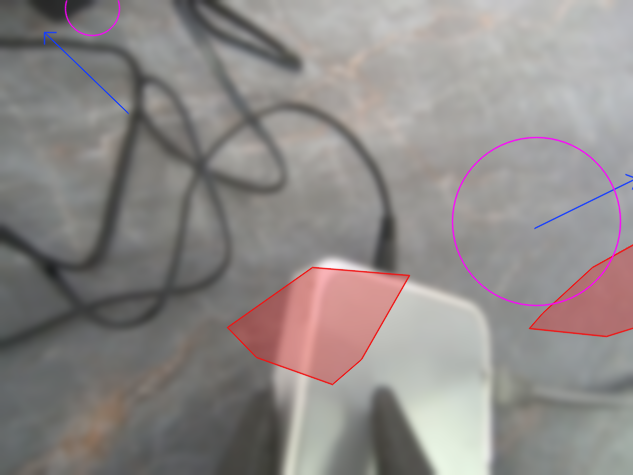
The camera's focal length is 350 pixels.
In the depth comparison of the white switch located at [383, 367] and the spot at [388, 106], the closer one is the white switch located at [383, 367].
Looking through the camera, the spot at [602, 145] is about 24 cm away.
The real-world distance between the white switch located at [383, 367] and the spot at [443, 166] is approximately 10 cm.
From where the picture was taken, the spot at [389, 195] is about 15 cm away.
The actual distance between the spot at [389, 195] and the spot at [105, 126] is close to 11 cm.
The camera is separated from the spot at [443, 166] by 17 cm.
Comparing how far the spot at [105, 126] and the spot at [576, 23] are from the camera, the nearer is the spot at [105, 126].
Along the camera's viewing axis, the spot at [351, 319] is 10 cm out.
